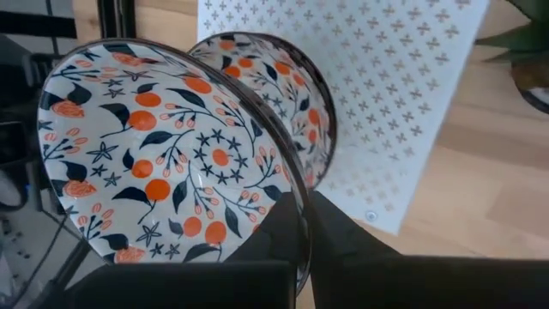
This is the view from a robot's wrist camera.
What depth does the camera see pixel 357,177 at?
Along the camera's viewing axis, pixel 357,177 is 229 millimetres out.
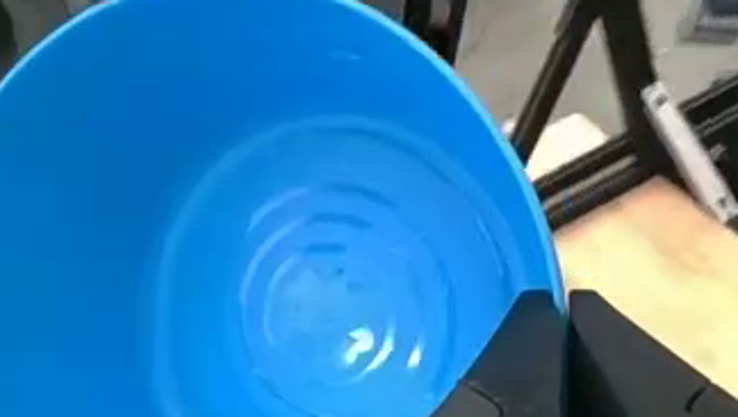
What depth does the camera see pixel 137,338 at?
Along the camera's viewing axis, pixel 137,338 is 165 millimetres out.
